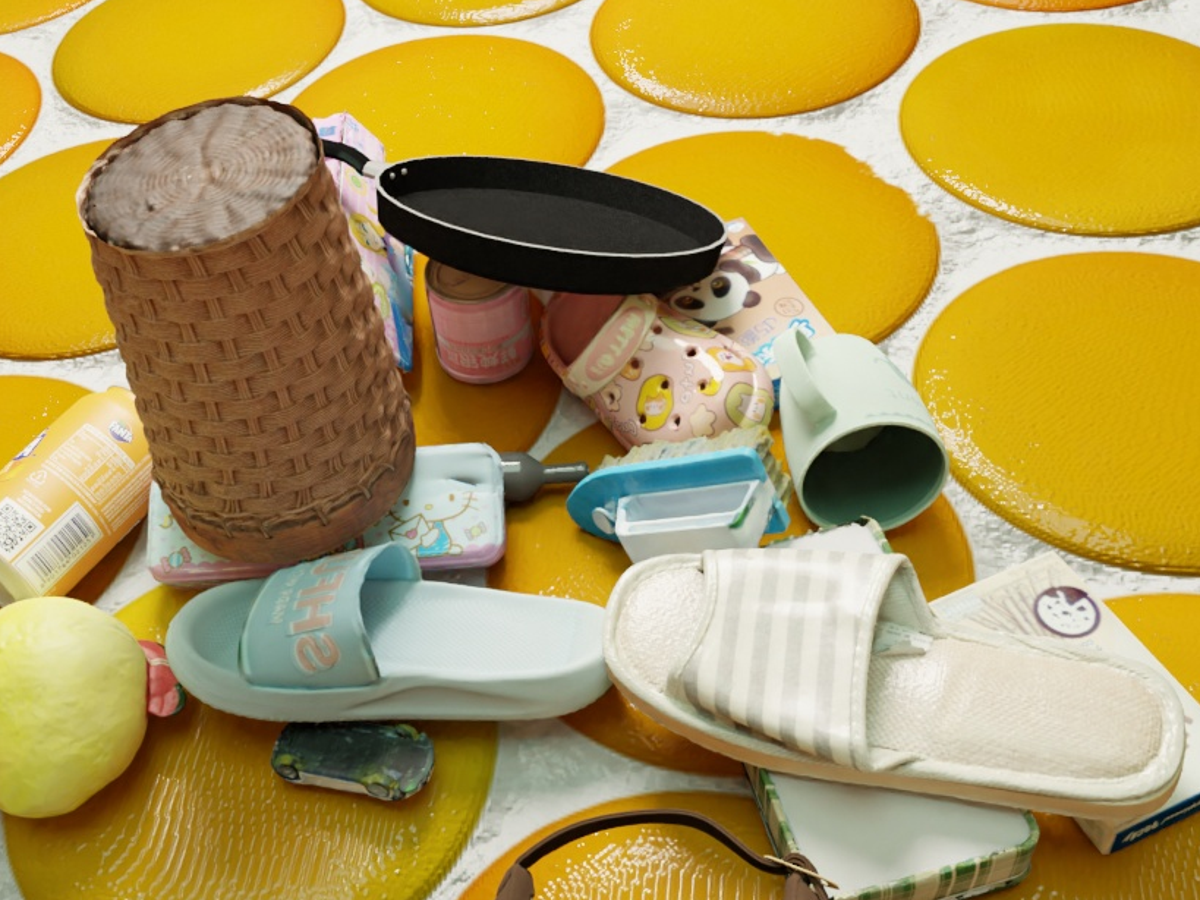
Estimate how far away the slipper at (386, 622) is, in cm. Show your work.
Edges: (166, 634), (603, 628)
Actual span across the view ≈ 23.4 cm
Apparent span = sqrt((603 - 166)^2 + (634 - 628)^2) = 437 px
Focal length ≈ 1340 px
Depth = focal length * actual span / apparent span = 1340 * 23.4 / 437 = 71.8 cm
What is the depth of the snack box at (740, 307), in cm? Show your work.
Edges: (725, 237), (835, 331)
Actual span across the view ≈ 9.5 cm
Apparent span = sqrt((835 - 725)^2 + (331 - 237)^2) = 145 px
Depth = focal length * actual span / apparent span = 1340 * 9.5 / 145 = 87.8 cm
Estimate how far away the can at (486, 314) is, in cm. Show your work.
Edges: (476, 275), (476, 384)
Actual span across the view ≈ 7.2 cm
Apparent span = 384 - 275 = 109 px
Depth = focal length * actual span / apparent span = 1340 * 7.2 / 109 = 88.5 cm
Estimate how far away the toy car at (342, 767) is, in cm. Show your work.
Edges: (271, 762), (434, 762)
Actual span across the view ≈ 8.6 cm
Apparent span = 434 - 271 = 163 px
Depth = focal length * actual span / apparent span = 1340 * 8.6 / 163 = 70.7 cm
